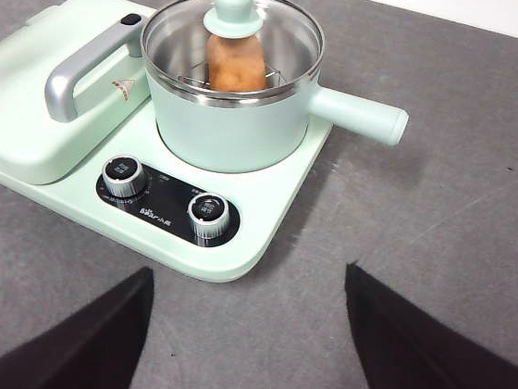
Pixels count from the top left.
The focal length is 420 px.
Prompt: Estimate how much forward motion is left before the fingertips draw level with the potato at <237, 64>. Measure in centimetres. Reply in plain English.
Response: For the fingertips to be even with the potato at <237, 64>, the arm must advance 26.1 centimetres.

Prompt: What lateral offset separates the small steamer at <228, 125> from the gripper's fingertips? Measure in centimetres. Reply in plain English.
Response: The lateral shift required before the jaws line up with the small steamer at <228, 125> is 1.8 centimetres to the left.

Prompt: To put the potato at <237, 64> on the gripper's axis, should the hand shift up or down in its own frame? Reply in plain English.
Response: For pointing at the potato at <237, 64>, the required vertical shift in the tool frame is up.

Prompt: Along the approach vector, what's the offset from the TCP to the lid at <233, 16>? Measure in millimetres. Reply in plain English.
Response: Measured along the approach axis, the fingertips are short of the lid at <233, 16> by 251 millimetres.

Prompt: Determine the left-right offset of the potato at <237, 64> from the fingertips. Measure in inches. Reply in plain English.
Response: The off-center distance of the potato at <237, 64> from the gripper centerline is 0.4 inches to the left.

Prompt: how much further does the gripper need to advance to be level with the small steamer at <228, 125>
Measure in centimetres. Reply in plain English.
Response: The fingertips would draw level with the small steamer at <228, 125> after a forward move of 22.8 centimetres.

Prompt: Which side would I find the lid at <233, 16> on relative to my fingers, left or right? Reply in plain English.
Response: Horizontally, the lid at <233, 16> is offset from the gripper to the left.

